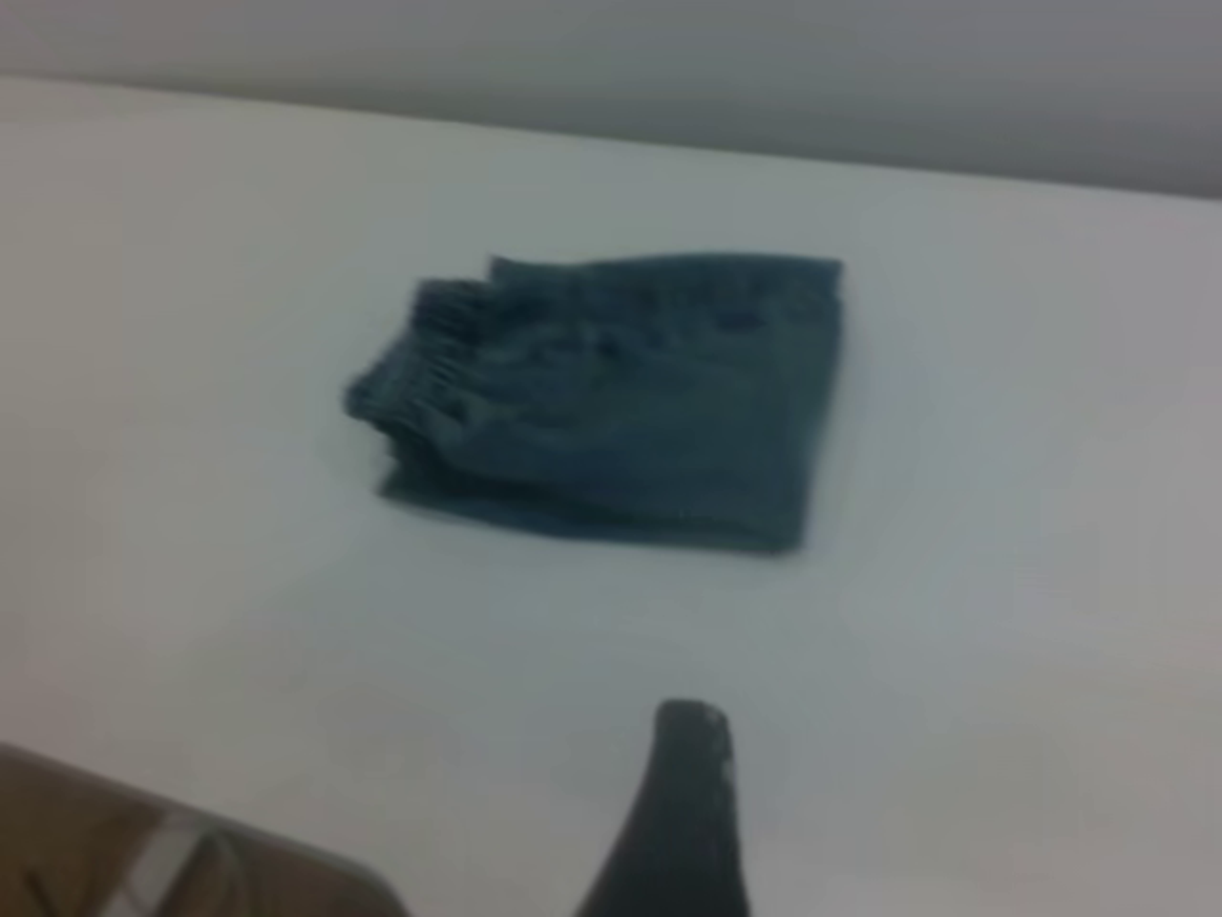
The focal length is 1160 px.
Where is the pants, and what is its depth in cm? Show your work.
Pixel: (613, 400)
Edge pixels: (365, 372), (828, 409)
Span in the image = √((828 - 365)² + (409 - 372)²) = 464 px
Real span ≈ 27.0 cm
Distance = focal length × real span / span in the image = 1160 × 27.0 / 464 = 67.5 cm
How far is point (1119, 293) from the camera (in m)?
0.709
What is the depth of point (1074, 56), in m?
0.790
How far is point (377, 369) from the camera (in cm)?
69.0
